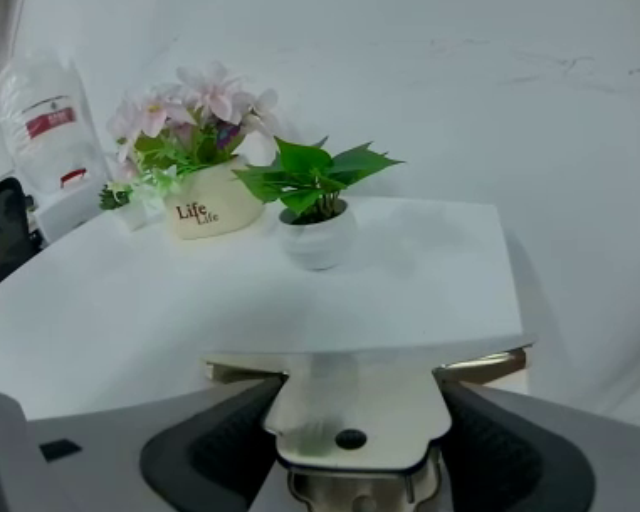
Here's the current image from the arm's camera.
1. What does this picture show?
A gripper reaches toward a white table holding potted plants, including one with pale pink flowers, with a large clear plastic bottle off to the left.
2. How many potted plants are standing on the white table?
There are three potted plants on the table.
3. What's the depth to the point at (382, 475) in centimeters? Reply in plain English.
Relative to the camera, the point at (382, 475) sits at a depth of 6.3 centimeters.
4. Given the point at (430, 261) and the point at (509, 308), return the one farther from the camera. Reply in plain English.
Measured from the camera, the farther of the point at (430, 261) and the point at (509, 308) is the point at (430, 261).
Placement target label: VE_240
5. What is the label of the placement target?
The placement target is labelled VE_240.
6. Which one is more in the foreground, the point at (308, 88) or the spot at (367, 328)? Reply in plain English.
For the point at (308, 88) versus the spot at (367, 328), closer to the camera is the spot at (367, 328).
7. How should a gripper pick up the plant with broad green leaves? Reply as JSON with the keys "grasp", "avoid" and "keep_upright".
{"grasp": "the sides of the white pot", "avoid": "squeezing or pulling the leaves", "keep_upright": true}
